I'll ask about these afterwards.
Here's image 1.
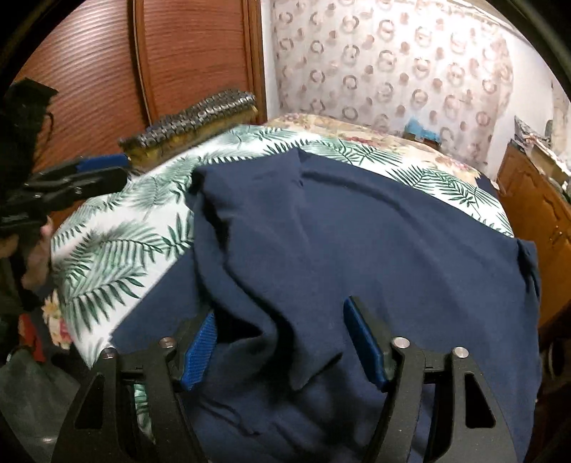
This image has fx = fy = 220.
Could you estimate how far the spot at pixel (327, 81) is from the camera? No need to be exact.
1583 mm

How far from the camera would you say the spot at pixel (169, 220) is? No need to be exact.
199 mm

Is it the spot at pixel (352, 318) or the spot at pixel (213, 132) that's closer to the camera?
the spot at pixel (352, 318)

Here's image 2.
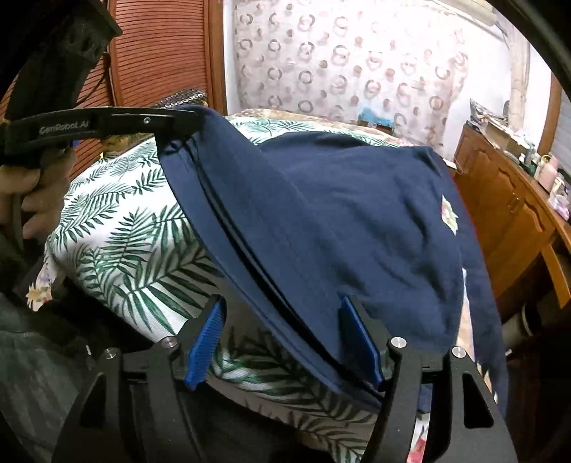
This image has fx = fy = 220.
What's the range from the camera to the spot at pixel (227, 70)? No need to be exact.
1698 mm

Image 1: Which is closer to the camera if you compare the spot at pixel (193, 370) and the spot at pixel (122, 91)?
the spot at pixel (193, 370)

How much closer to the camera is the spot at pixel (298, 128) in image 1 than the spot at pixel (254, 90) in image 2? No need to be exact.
719 mm

